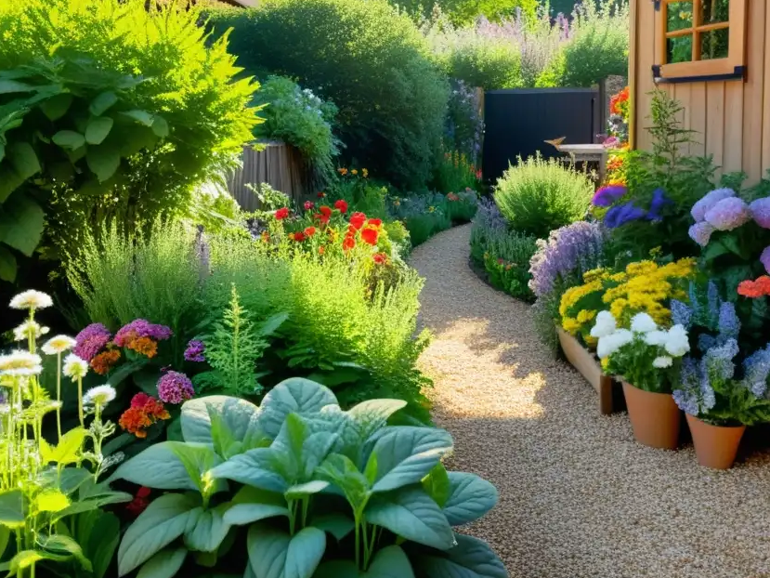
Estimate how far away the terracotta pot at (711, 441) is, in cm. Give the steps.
Edge pixels: (685, 416), (745, 429)
Real span ≈ 26.5 cm
Span in pixels = √((745 - 685)² + (429 - 416)²) = 61 px
Focal length ≈ 830 px
Distance = focal length · real span / span in pixels = 830 · 26.5 / 61 = 360.6 cm
